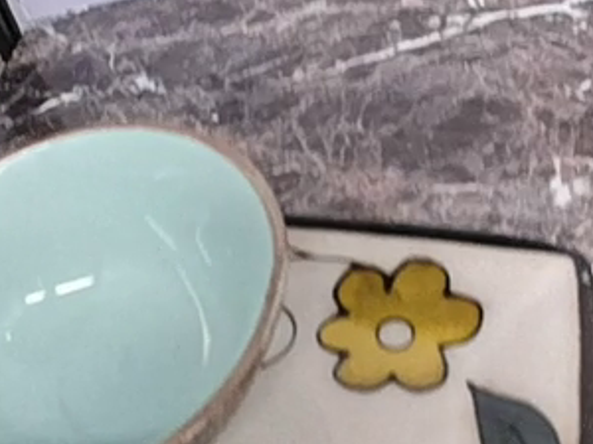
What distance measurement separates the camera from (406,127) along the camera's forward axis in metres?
0.29

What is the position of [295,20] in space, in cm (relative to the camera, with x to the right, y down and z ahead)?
(0.0, -11.3, 37.1)

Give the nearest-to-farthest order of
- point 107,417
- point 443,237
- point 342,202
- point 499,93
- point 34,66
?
point 107,417 → point 443,237 → point 342,202 → point 499,93 → point 34,66

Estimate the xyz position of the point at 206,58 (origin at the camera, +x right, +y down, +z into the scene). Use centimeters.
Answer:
(-4.8, -8.9, 35.7)

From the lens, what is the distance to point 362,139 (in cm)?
28.9

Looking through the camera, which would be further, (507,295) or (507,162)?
(507,162)

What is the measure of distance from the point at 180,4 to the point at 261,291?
311 mm

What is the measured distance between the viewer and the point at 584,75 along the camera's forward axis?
29.9 centimetres

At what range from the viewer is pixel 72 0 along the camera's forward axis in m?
0.47

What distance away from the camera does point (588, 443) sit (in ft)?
0.53

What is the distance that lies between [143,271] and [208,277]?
0.02 metres

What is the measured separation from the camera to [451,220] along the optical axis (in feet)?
0.81

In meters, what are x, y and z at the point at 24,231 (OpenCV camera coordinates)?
(-0.080, 0.002, 0.190)

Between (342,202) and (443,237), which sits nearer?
(443,237)

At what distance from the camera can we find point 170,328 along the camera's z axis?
18.4 centimetres

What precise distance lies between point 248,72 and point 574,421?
0.24m

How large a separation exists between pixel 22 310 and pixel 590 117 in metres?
0.24

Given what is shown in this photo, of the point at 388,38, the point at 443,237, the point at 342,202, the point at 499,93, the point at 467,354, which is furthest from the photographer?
the point at 388,38

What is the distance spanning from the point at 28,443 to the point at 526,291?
153mm

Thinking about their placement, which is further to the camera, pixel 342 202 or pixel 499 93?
pixel 499 93

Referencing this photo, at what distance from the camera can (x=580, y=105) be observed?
283 mm

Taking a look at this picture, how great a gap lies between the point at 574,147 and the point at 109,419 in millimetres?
208

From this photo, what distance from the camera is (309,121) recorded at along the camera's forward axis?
0.995 ft
